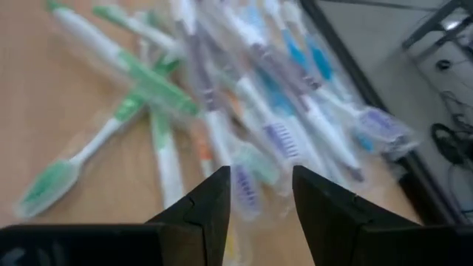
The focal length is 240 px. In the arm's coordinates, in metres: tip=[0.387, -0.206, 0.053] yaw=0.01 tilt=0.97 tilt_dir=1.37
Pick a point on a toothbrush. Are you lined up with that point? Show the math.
Toothbrush: at (245, 189)
Going straight down, the gripper lands at: (237, 199)
Error right in the image ~ 0.004 m
Error up in the image ~ 0.006 m
Image right, in the arm's axes = (cos(yaw), sin(yaw)) = (cos(0.01), sin(0.01)) = (1.000, 0.010)
Image up, in the arm's axes = (-sin(yaw), cos(yaw)) = (-0.010, 1.000)
Move = error right * image right + error up * image up = 0.004 * (1.000, 0.010) + 0.006 * (-0.010, 1.000) = (0.004, 0.006) m
Goal = tip + move = (0.387, -0.206) + (0.004, 0.006) = (0.391, -0.200) m
Length of the move = sqrt(0.004**2 + 0.006**2) = 0.007 m
Lined up (within 0.02 m)? 0.007 < 0.02, so yes
